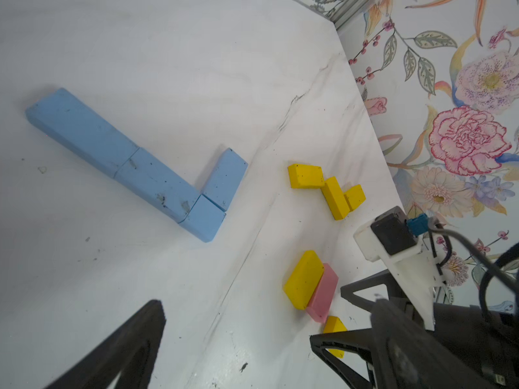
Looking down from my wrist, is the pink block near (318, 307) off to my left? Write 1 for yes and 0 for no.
0
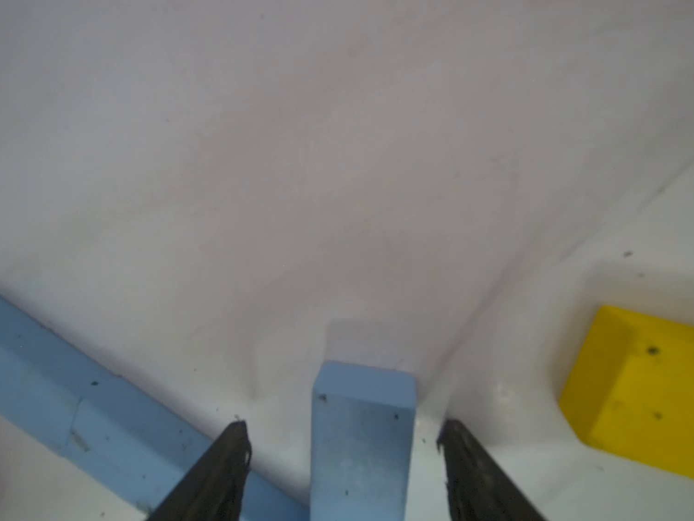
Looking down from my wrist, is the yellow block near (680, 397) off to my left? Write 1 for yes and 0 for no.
0
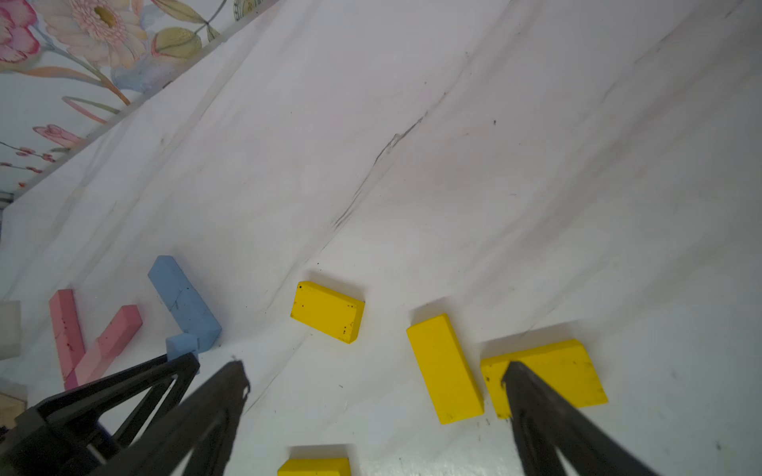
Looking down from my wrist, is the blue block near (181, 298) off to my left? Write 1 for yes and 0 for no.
1
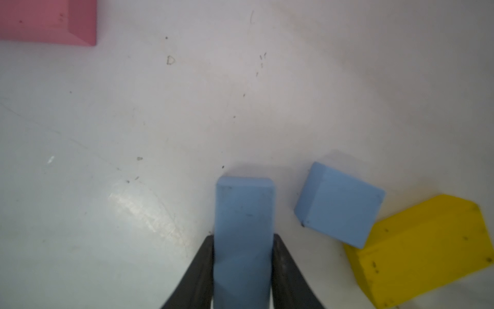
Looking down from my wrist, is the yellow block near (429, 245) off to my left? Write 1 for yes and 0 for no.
0
